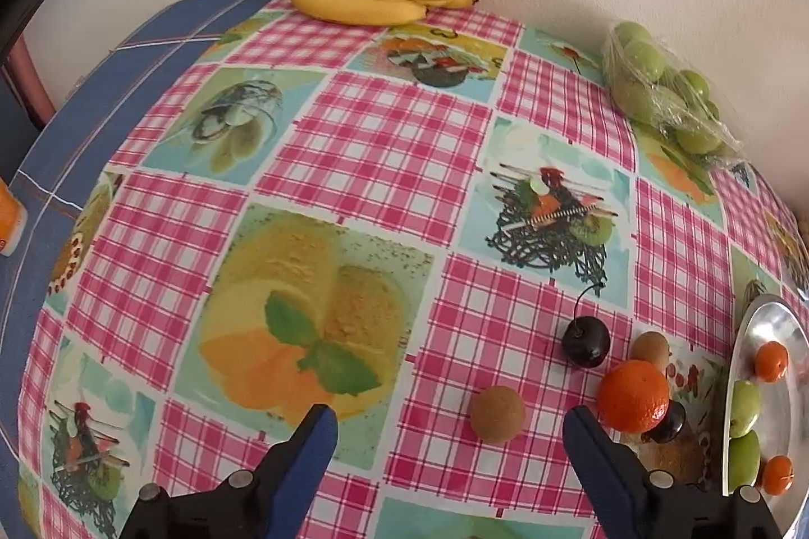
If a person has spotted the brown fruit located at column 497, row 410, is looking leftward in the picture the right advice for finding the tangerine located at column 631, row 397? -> No
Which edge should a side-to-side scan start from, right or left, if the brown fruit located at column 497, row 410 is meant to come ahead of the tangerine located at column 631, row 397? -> Left
